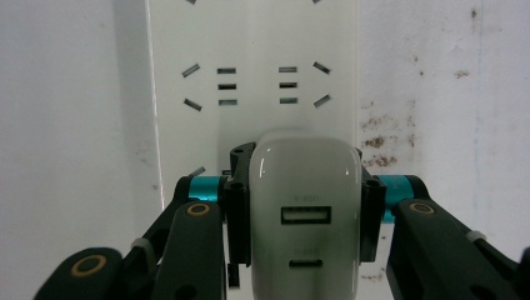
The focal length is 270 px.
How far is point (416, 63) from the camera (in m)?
0.145
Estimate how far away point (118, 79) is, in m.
0.134
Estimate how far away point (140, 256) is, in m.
0.064
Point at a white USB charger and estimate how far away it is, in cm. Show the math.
Pixel: (305, 219)
Edge pixels: (250, 215), (359, 215)
Span in the image = 359 − 250 = 109 px
True span ≈ 3.1 cm
Depth = focal length × true span ÷ span in the image = 270 × 3.1 ÷ 109 = 7.7 cm
